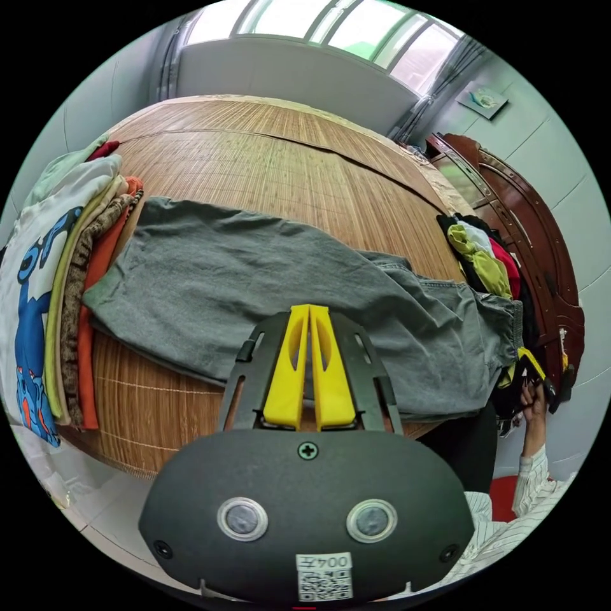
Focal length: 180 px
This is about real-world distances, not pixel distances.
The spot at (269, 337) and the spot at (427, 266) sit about 51.8 cm from each other.
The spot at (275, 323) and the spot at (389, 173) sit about 87.7 cm from each other.
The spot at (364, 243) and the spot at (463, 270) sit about 51.5 cm from each other.
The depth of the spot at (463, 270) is 53.8 cm.
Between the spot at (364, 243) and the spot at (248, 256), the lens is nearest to the spot at (248, 256).
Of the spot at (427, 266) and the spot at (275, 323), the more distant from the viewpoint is the spot at (427, 266).
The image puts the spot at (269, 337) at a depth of 9.5 cm.
